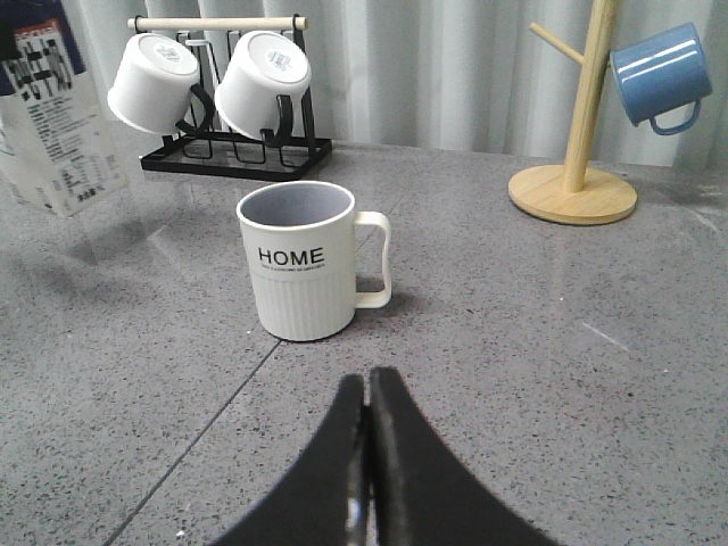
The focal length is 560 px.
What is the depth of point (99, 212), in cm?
61.9
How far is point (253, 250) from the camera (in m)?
0.381
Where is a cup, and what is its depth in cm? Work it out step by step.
Position in the image: (304, 205)
Opposite edges: (305, 181), (336, 331)
Apparent span = sqrt((336 - 305)^2 + (331 - 181)^2) = 153 px
Real span ≈ 11.5 cm
Distance = focal length * real span / apparent span = 560 * 11.5 / 153 = 42.1 cm
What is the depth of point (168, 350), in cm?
41.1
